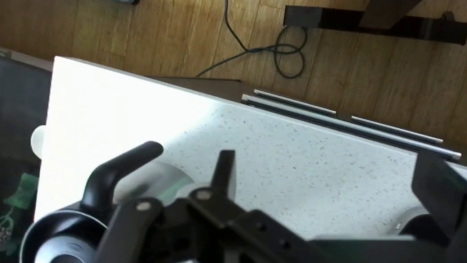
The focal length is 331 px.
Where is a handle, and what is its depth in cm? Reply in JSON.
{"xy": [119, 172], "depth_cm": 33.5}
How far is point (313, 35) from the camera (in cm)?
129.9
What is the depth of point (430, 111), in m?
1.253
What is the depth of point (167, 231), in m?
0.108
